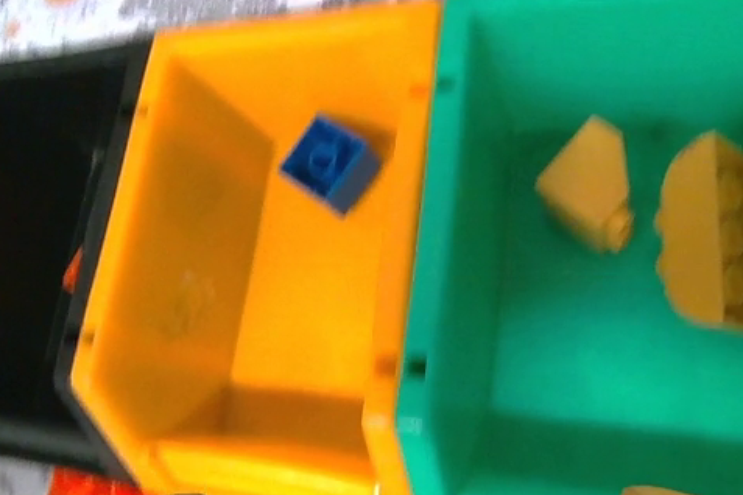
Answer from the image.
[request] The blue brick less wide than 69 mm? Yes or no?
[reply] Yes.
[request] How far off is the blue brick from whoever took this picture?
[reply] About 269 mm.
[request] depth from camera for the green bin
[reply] About 225 mm.
